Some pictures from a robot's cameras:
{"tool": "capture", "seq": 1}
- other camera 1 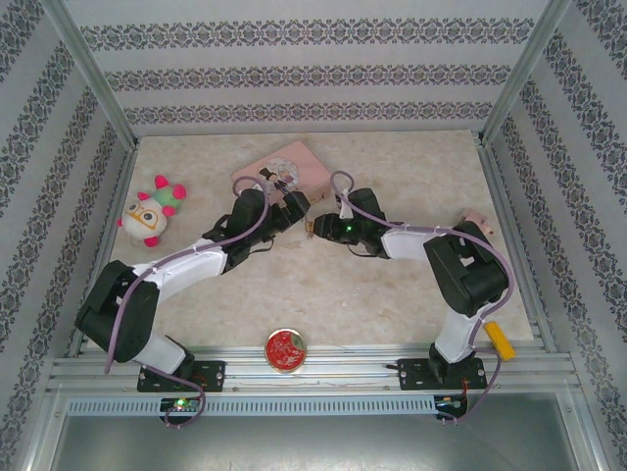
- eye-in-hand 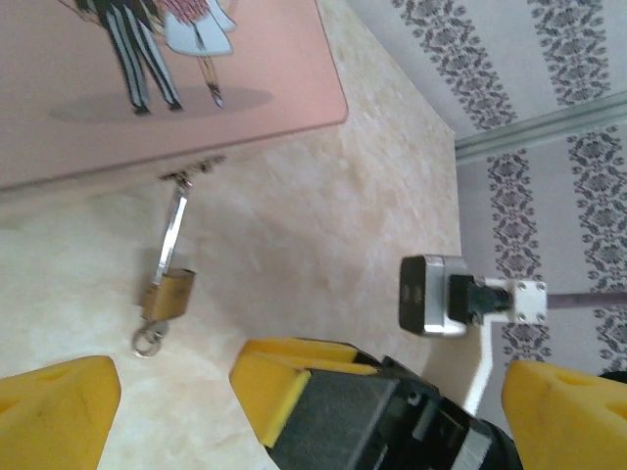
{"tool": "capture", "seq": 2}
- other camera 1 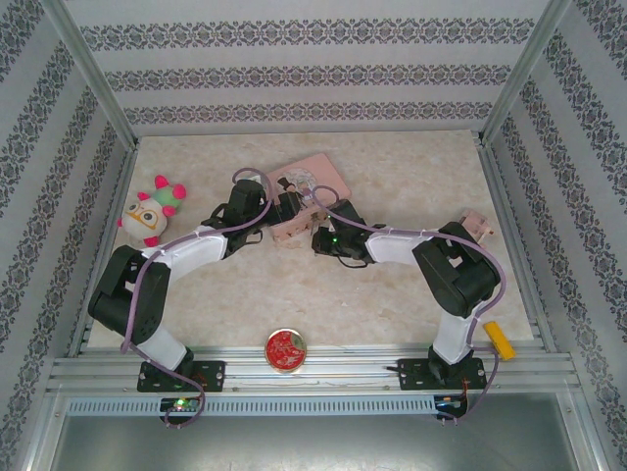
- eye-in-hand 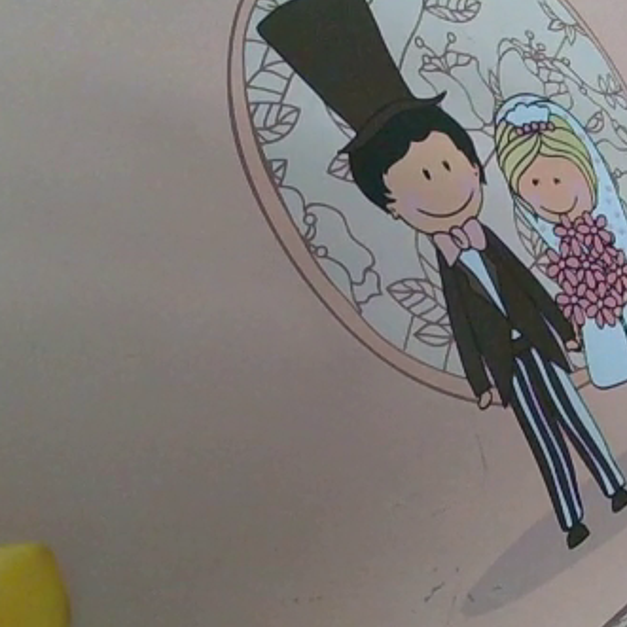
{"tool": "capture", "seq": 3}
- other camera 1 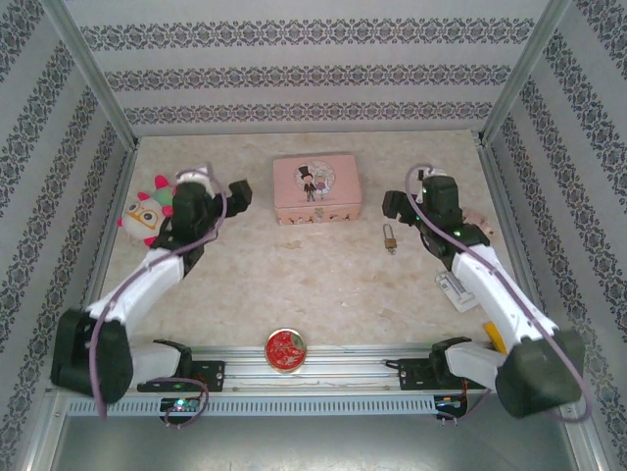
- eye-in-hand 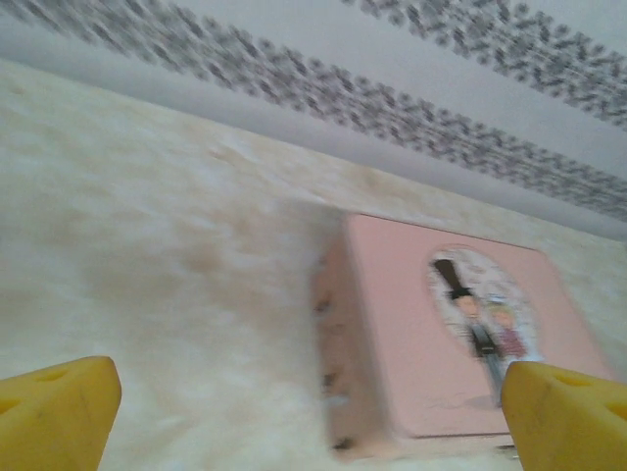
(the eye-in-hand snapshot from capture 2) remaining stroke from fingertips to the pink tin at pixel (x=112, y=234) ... 39 millimetres.
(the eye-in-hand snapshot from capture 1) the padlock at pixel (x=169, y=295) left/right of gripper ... Left.
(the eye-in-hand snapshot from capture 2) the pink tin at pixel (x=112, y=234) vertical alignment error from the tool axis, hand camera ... Up: 33 millimetres.
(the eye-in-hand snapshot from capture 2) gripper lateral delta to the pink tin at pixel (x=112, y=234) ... Left: 49 millimetres.
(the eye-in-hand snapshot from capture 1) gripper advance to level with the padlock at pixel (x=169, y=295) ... 102 millimetres.
